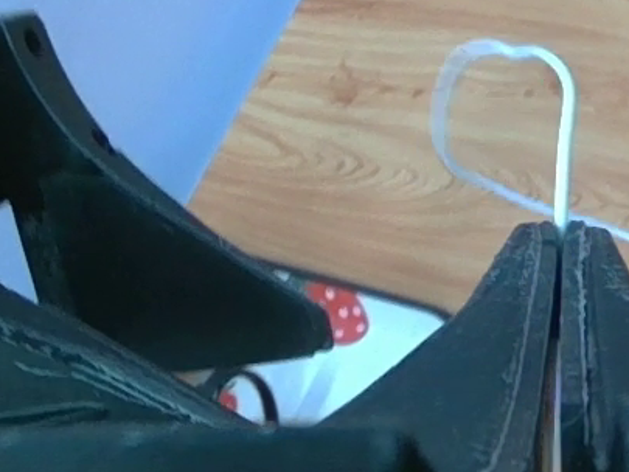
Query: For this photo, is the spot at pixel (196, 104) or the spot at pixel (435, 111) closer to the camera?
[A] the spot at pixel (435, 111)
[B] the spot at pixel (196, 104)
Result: A
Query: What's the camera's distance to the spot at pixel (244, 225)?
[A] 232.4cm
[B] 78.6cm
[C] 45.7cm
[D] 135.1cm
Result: B
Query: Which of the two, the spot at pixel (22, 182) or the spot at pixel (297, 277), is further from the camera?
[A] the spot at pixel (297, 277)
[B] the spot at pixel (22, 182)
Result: A
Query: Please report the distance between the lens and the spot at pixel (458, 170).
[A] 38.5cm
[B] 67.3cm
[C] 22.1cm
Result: B
